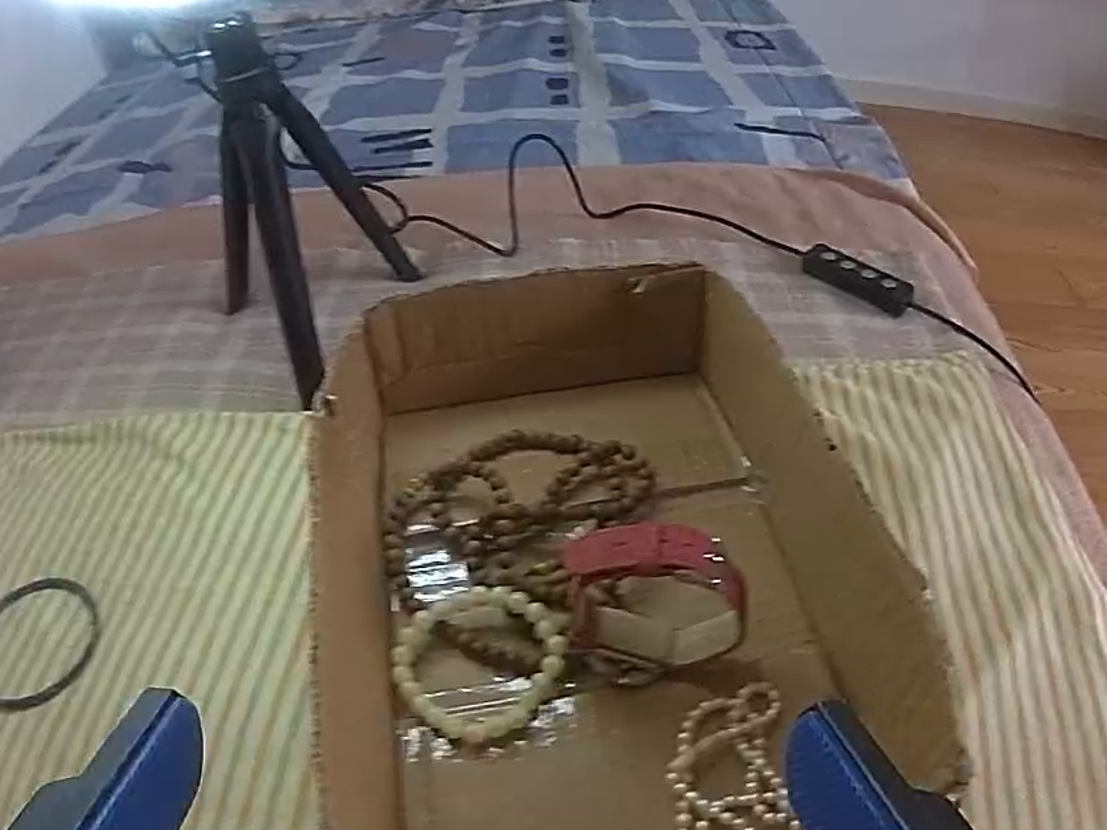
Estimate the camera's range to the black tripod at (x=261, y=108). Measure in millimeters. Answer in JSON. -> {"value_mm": 355}
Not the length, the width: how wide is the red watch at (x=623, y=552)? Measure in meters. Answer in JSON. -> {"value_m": 0.059}
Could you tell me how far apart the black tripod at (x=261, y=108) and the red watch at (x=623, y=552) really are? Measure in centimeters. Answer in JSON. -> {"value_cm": 27.0}
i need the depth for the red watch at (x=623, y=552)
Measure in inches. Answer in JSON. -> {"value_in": 9.8}
